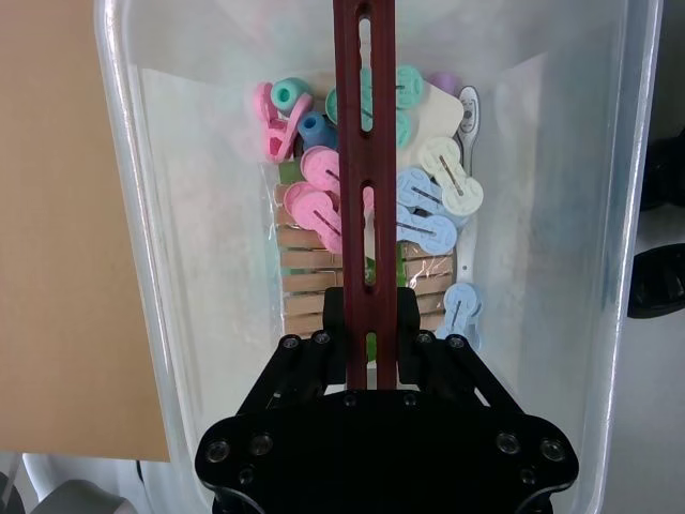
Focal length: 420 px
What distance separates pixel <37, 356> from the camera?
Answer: 17.4 in.
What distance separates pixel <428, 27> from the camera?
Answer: 10.5 in.
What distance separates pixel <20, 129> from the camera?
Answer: 14.8 in.
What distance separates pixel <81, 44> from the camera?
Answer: 13.8 in.
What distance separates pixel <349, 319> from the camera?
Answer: 6.2 in.
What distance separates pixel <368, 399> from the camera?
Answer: 4.8 in.
